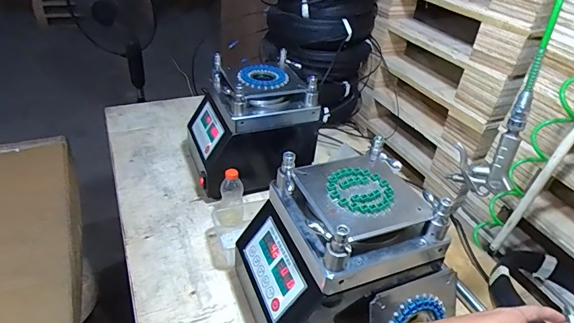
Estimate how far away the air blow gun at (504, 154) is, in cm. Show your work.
Endpoints: (522, 90), (498, 193)
Real span ≈ 16.0 cm
Span in the image = √((522 − 498)² + (193 − 90)²) = 106 px
Focal length ≈ 390 px
Depth = focal length × real span / span in the image = 390 × 16.0 / 106 = 58.9 cm
